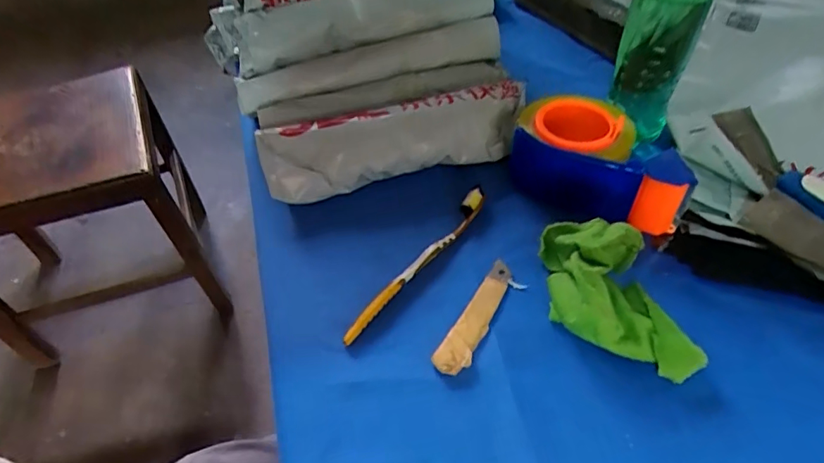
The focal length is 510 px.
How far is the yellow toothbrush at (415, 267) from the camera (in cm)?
42.6
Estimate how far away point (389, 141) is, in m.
0.470
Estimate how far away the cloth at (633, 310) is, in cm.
38.0
